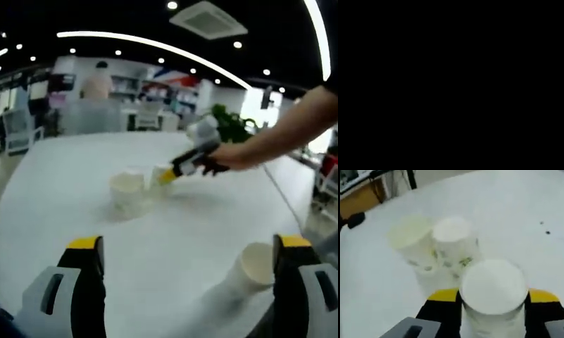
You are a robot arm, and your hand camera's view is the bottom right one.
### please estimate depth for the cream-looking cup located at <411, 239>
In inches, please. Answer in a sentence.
Seen from the camera, the cream-looking cup located at <411, 239> lies at a depth of 7.1 inches.

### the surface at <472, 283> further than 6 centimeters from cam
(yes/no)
Yes

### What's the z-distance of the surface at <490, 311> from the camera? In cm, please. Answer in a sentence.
The estimated depth of the surface at <490, 311> from the camera is 8.2 centimeters.

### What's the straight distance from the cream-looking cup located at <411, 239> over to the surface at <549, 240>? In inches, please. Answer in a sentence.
Measured in 3D, the distance from the cream-looking cup located at <411, 239> to the surface at <549, 240> is 9.5 inches.

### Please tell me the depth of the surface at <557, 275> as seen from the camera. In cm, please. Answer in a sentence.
The camera is separated from the surface at <557, 275> by 16.6 centimeters.

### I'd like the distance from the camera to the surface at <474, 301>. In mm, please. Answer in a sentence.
The distance between the lens and the surface at <474, 301> is 88 millimeters.

